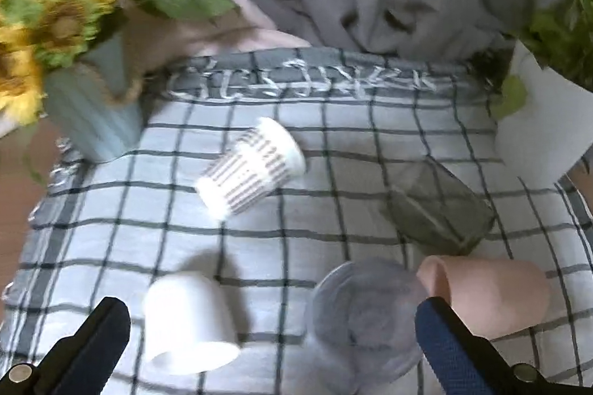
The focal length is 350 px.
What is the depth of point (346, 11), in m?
0.388
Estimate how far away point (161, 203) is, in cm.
36.8
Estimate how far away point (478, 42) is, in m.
0.414
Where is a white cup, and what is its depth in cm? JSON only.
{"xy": [185, 323], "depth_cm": 22.0}
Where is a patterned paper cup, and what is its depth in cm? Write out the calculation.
Position in the image: (251, 168)
Endpoints: (199, 196), (293, 138)
Apparent span = √((293 - 199)² + (196 - 138)²) = 110 px
Physical span ≈ 10.2 cm
Distance = focal length × physical span / apparent span = 350 × 10.2 / 110 = 32.5 cm
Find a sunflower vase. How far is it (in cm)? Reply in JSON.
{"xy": [95, 105], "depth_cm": 34.2}
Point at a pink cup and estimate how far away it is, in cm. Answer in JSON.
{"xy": [490, 295], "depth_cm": 20.8}
